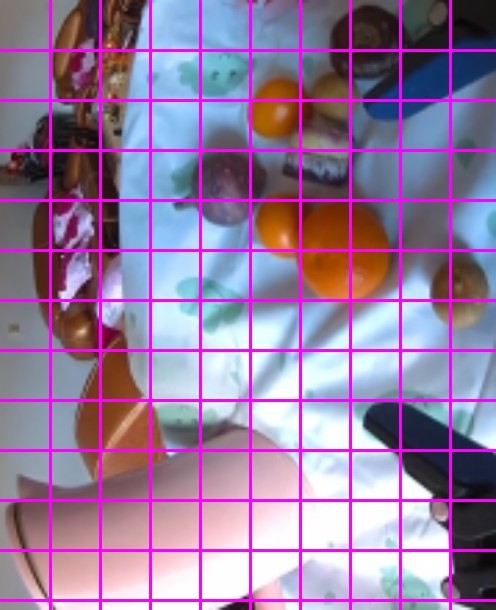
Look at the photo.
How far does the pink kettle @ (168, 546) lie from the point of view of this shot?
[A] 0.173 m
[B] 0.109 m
A
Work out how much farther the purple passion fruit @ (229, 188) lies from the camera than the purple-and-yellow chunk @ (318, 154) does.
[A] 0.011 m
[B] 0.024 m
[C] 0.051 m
C
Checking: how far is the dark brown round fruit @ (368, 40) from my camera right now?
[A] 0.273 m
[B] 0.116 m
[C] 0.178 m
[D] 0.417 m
B
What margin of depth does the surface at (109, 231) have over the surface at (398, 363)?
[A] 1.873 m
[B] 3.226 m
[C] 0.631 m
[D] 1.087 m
A
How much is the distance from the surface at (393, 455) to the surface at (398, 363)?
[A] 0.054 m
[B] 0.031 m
A
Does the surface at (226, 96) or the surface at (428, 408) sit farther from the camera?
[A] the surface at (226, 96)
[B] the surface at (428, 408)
A
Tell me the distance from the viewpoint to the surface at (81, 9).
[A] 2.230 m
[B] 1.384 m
A
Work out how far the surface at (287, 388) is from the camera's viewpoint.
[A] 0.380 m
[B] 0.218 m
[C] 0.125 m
B
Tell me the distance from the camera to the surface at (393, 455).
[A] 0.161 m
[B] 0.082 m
A
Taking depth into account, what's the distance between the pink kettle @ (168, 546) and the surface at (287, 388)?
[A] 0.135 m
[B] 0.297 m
A
